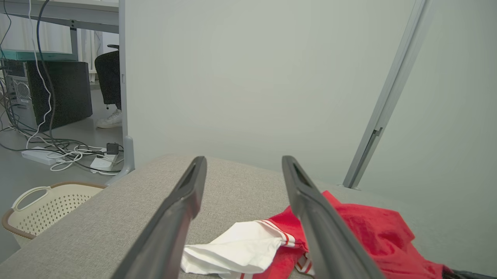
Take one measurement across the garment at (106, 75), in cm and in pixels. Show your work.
Actual size ≈ 35.8 cm
Endpoints: (106, 53), (108, 104)
Apparent size = √((108 − 106)² + (104 − 53)²) = 51 px
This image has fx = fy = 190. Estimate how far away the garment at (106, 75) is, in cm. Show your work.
Depth = focal length × actual size / apparent size = 190 × 35.8 / 51 = 133.4 cm
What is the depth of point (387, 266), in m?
0.187
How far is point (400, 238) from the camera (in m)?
0.204
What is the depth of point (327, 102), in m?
0.680
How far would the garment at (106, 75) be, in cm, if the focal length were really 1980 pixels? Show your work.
Depth = focal length × actual size / apparent size = 1980 × 35.8 / 51 = 1389.9 cm
